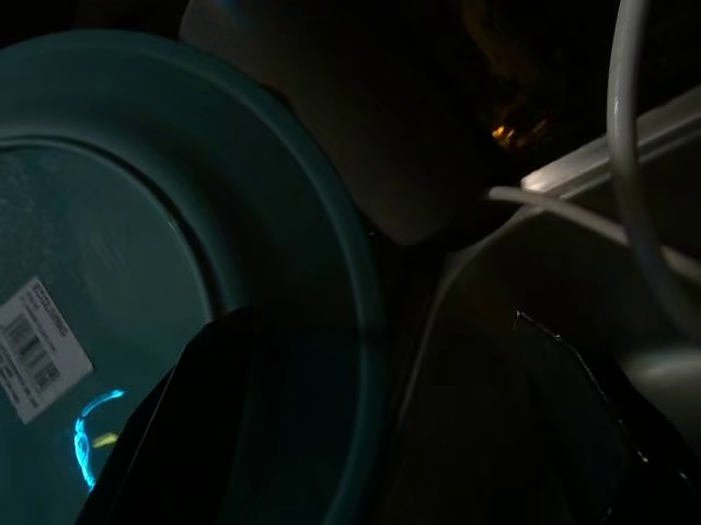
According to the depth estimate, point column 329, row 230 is 10.8 centimetres from the camera.
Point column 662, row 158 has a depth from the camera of 27.2 centimetres.
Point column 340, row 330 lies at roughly 10.5 centimetres from the camera.
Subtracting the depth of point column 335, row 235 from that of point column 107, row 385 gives 2.1 centimetres.
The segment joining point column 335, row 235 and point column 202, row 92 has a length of 5.5 centimetres.
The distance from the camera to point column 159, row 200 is 11.8 centimetres.
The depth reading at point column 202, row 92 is 11.8 centimetres.
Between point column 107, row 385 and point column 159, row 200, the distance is 5.8 centimetres.
